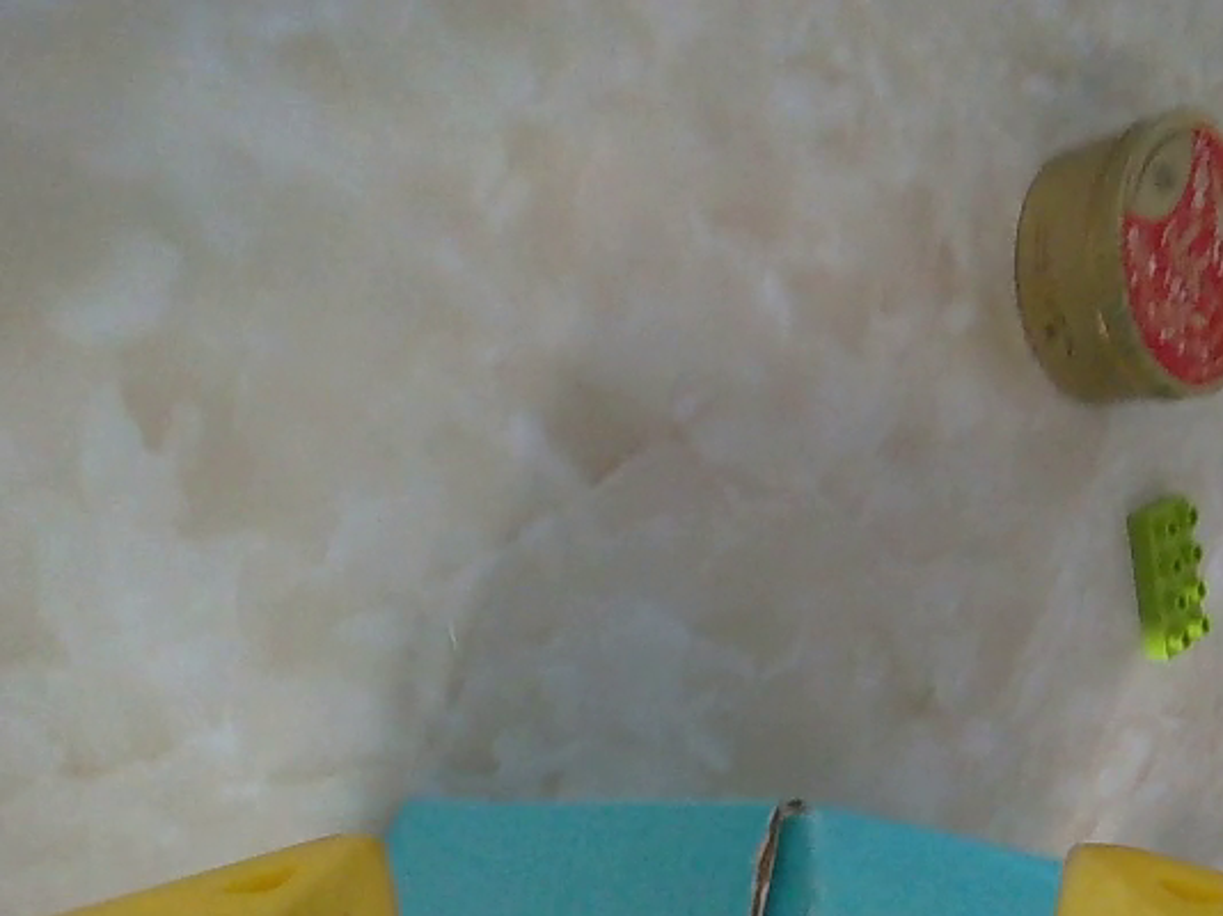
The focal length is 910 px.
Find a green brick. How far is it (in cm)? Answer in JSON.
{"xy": [1169, 575], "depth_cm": 36.4}
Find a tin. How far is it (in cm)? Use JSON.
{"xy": [1143, 257], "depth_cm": 29.6}
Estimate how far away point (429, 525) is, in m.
0.207
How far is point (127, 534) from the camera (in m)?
0.173
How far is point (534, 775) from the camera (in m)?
0.225
